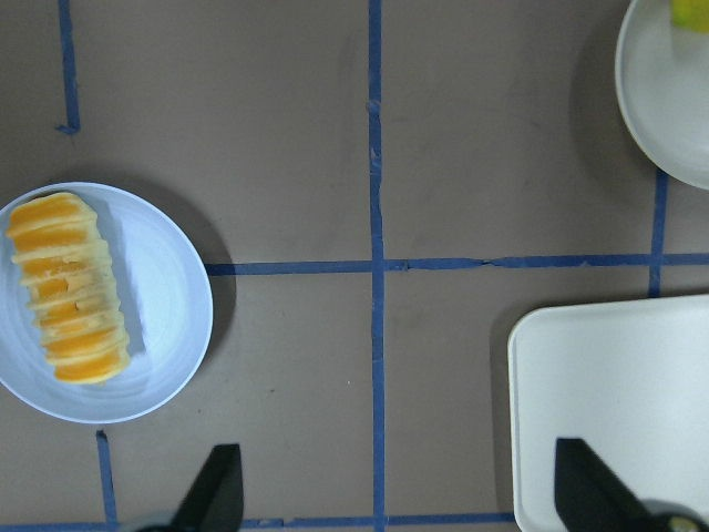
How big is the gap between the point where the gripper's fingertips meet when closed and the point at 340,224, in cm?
28.2

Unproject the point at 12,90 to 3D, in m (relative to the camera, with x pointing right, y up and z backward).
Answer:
(-0.274, 0.140, -0.408)

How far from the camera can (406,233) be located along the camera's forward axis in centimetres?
42.8

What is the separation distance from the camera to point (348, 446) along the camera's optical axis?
45.6cm

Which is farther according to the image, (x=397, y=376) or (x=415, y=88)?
(x=397, y=376)

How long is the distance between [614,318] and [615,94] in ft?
0.606

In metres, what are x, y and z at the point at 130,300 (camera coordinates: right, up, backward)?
(-0.189, -0.029, -0.431)

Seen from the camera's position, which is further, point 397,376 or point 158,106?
point 397,376

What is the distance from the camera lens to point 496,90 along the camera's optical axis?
41.1 centimetres

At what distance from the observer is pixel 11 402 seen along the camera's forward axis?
449 mm

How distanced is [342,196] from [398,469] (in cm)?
24.6

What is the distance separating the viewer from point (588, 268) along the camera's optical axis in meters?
0.435

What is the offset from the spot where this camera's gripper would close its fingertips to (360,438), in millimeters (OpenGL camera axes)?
(-8, -94, -295)

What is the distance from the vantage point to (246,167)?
418 mm

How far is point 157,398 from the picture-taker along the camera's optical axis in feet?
1.409

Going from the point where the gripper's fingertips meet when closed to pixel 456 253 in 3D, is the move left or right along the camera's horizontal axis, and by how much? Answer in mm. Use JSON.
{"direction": "right", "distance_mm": 72}

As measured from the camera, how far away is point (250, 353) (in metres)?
0.443

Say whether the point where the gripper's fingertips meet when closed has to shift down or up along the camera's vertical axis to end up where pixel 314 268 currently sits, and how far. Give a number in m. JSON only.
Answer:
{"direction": "up", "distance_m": 0.055}

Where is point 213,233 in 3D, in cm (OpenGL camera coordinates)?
(-11.9, 2.7, -42.7)

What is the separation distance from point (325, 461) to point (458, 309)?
179 millimetres

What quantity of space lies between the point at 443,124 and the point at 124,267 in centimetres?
28.6

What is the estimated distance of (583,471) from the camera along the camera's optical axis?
12.7 centimetres

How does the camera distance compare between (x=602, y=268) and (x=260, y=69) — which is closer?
(x=260, y=69)

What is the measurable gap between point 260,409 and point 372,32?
1.071 ft
